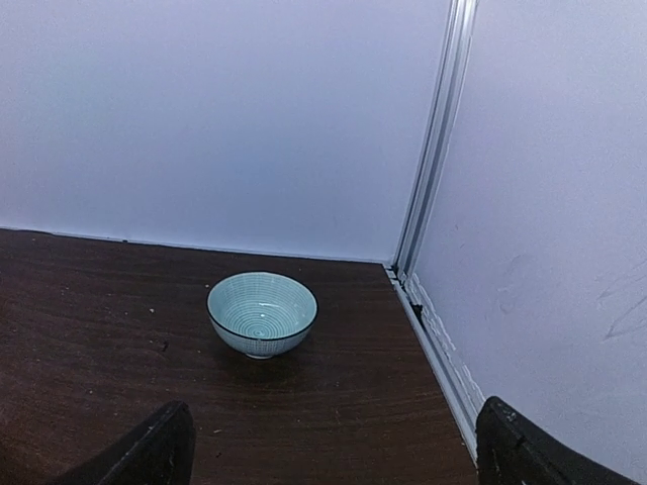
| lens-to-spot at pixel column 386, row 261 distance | 24.2 in. |
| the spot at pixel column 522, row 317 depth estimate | 12.4 in. |
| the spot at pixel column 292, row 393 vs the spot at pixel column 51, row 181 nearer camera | The spot at pixel column 292, row 393. |
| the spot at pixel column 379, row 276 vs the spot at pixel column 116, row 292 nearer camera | The spot at pixel column 116, row 292. |
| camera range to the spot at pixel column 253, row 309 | 14.4 in. |
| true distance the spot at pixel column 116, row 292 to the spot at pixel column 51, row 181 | 11.2 in. |
